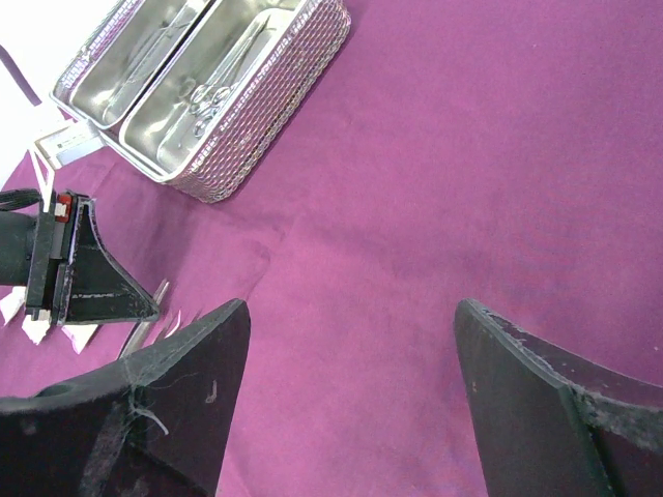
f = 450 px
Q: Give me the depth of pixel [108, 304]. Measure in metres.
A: 0.36 metres
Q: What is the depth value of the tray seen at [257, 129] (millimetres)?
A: 417 millimetres
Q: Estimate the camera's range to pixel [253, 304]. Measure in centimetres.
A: 37 centimetres
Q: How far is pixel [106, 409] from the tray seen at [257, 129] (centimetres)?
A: 38 centimetres
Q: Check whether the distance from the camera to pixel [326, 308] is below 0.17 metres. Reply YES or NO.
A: NO
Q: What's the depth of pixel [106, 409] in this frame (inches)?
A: 3 inches
